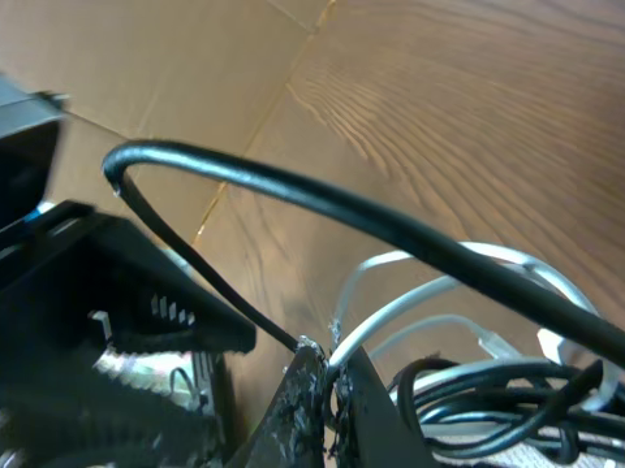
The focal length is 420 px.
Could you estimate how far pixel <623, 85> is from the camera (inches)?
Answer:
12
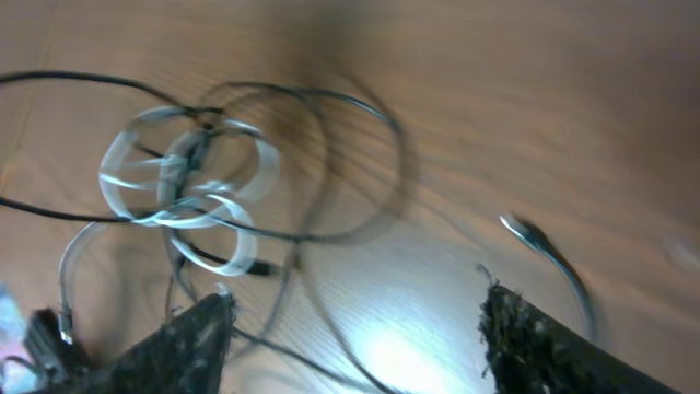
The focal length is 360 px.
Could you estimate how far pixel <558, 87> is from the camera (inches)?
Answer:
10
